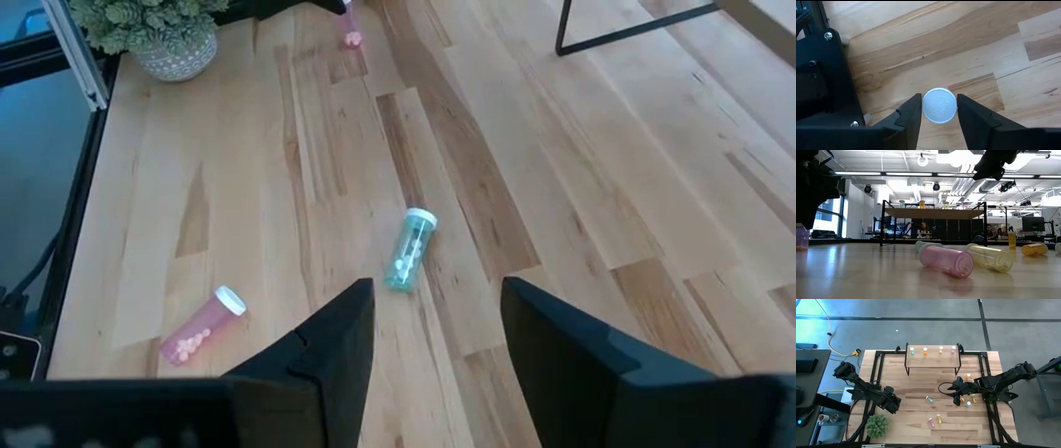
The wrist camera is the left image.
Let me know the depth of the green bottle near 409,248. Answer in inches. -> around 12.5 in
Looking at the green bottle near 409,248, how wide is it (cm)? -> around 2.4 cm
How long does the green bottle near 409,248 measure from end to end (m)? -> around 0.067 m
